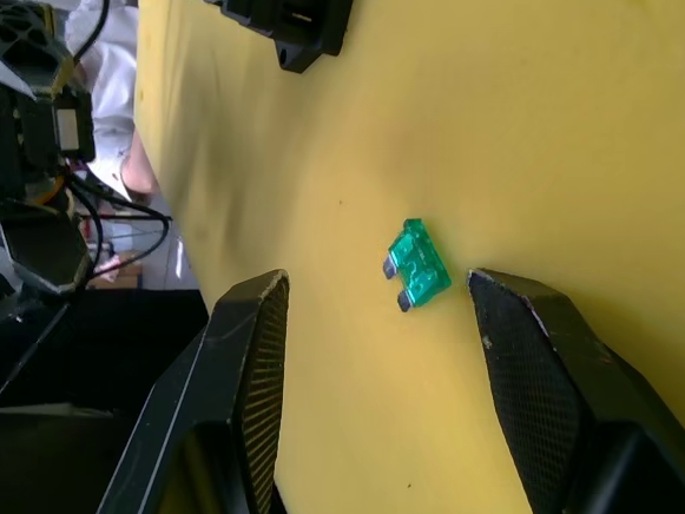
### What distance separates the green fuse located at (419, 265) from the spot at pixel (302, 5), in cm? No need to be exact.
8 cm

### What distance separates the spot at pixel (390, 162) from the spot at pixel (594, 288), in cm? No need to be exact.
6 cm

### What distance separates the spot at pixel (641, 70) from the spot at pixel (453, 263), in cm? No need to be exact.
5 cm

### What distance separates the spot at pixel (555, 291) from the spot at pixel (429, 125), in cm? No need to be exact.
5 cm

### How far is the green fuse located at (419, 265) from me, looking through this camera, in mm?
110 mm

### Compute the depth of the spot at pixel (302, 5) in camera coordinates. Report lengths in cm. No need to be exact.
13 cm

